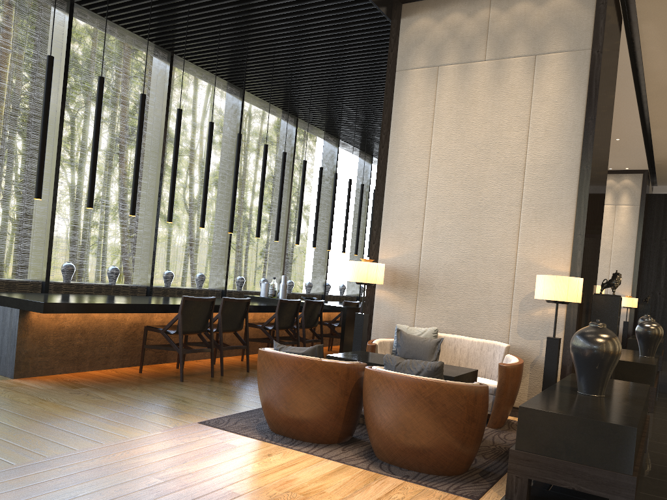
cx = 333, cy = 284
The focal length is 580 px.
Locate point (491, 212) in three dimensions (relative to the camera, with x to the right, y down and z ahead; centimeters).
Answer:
(152, -69, 555)

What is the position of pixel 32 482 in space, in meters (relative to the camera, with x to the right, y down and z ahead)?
(-1.46, 0.96, 2.80)

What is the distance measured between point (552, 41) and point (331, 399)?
394 cm

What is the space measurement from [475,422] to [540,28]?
155 inches

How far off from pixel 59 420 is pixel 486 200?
4.11m

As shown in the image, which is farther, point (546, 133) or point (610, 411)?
point (546, 133)

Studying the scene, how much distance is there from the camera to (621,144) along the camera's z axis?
35.9 feet

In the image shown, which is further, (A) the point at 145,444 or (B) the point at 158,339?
(B) the point at 158,339

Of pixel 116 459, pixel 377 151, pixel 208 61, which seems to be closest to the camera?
pixel 116 459

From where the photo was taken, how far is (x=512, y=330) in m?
5.40

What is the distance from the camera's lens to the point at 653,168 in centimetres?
1341

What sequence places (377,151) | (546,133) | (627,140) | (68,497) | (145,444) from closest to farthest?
(68,497)
(145,444)
(546,133)
(627,140)
(377,151)

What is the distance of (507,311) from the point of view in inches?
214

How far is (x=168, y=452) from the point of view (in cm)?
342

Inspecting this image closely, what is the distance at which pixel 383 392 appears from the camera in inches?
134

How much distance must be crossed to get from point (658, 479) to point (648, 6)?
5.13 meters

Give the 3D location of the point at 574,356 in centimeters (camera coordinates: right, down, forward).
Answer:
(158, 47, 377)

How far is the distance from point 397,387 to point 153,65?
20.0ft

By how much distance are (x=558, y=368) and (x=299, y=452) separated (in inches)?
107

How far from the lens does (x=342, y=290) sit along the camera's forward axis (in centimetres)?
1251

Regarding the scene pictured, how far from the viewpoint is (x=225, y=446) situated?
12.0 ft

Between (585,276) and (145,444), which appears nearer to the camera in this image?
(145,444)

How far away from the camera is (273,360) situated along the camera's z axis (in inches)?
150
